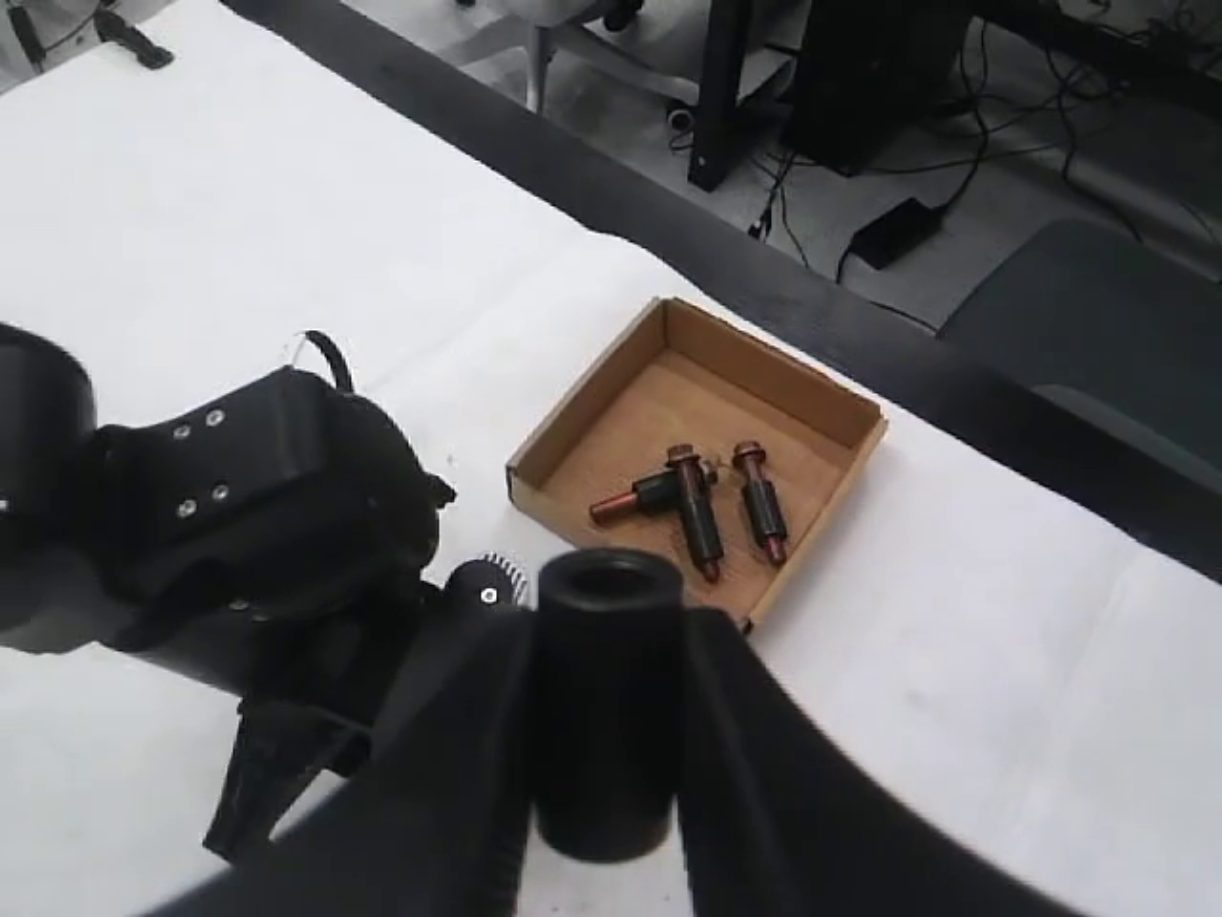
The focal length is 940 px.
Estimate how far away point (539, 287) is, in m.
0.613
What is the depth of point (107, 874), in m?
0.410
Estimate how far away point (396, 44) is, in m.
0.758
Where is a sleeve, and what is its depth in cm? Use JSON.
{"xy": [602, 765], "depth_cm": 10.7}
